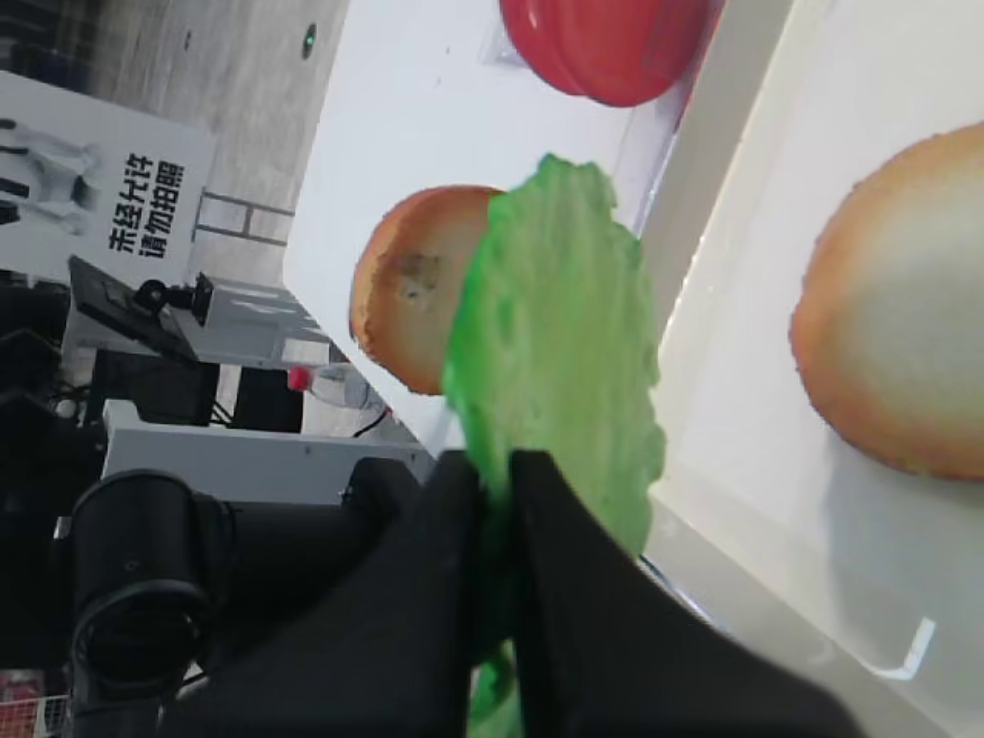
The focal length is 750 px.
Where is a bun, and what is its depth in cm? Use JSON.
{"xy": [886, 337], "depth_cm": 20.4}
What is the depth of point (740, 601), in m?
0.246
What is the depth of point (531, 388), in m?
0.122
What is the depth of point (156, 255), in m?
2.713
